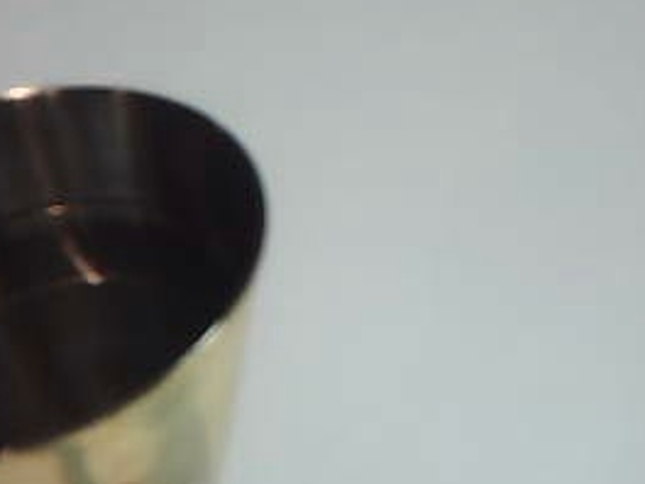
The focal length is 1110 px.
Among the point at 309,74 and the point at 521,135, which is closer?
the point at 521,135

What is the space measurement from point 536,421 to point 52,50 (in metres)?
0.21

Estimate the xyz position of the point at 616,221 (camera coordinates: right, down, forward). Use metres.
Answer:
(0.070, -0.005, 0.264)

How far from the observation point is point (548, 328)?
24.2 cm

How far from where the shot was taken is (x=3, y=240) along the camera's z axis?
0.349 feet

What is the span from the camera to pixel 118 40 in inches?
14.02

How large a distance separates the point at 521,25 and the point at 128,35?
0.12m

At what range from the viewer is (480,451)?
221mm

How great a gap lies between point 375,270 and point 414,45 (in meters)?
0.10

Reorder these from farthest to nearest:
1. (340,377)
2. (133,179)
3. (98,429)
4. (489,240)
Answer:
1. (489,240)
2. (340,377)
3. (133,179)
4. (98,429)

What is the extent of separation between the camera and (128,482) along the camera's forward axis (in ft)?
0.28

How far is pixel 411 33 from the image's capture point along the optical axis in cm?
33.7

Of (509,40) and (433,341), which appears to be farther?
(509,40)

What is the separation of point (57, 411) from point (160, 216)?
0.069 feet

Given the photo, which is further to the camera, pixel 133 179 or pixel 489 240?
pixel 489 240

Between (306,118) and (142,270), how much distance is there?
21.0 cm

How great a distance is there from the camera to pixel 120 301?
0.11 meters

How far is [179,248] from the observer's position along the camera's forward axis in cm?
10.4

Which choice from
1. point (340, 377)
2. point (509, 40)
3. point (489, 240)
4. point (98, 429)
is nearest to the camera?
point (98, 429)

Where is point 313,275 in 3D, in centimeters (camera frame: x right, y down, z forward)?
(-0.2, 0.8, 26.5)

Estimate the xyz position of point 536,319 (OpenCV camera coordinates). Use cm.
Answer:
(4.7, 1.7, 24.5)

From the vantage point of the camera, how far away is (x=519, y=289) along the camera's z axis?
0.25m

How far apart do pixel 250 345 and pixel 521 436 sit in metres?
0.07
